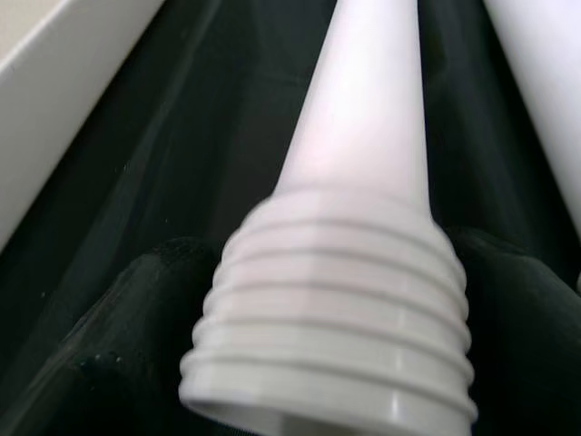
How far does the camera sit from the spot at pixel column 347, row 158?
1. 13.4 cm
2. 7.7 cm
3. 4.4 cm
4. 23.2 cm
2
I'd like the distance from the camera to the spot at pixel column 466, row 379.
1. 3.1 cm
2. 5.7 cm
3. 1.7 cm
2
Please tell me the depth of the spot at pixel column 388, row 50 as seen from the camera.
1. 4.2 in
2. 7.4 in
1
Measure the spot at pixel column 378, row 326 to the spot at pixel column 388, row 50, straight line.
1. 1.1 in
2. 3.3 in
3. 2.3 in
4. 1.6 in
2
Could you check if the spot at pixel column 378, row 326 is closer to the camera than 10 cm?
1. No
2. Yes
2
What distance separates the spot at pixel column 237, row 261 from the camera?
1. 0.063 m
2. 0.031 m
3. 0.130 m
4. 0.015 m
1
